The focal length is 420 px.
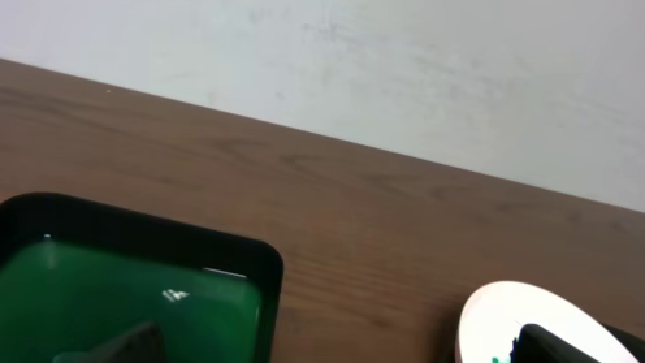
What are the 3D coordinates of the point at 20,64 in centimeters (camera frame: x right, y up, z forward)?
(-37.2, 14.4, 53.7)

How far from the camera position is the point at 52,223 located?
287 millimetres

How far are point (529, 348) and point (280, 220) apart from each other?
1.110 feet

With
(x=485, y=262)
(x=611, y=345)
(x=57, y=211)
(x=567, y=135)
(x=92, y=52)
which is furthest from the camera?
(x=567, y=135)

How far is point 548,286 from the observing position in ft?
1.45

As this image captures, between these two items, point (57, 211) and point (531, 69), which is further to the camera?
point (531, 69)

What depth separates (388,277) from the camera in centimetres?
38.3

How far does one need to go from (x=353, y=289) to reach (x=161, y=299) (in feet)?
0.50

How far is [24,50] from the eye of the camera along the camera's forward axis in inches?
20.62

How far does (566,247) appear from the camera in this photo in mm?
533

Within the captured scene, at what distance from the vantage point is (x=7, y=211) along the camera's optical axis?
273mm

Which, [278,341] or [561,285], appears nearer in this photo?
[278,341]

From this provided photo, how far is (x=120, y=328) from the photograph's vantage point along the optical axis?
0.867ft

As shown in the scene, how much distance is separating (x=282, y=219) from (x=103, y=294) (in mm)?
178

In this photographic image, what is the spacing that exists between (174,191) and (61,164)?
0.334 feet

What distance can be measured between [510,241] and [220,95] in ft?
1.36

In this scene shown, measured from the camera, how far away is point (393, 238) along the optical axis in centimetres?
44.0

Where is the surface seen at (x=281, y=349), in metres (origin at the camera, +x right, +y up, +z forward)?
(-0.028, -0.115, 0.287)

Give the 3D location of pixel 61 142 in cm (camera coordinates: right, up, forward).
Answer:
(-25.5, 3.8, 42.3)

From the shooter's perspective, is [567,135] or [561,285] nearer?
[561,285]

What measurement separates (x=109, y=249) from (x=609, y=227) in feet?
2.24

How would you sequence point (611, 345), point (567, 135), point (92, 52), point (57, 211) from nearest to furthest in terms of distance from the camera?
point (57, 211) < point (611, 345) < point (92, 52) < point (567, 135)

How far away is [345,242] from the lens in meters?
0.41
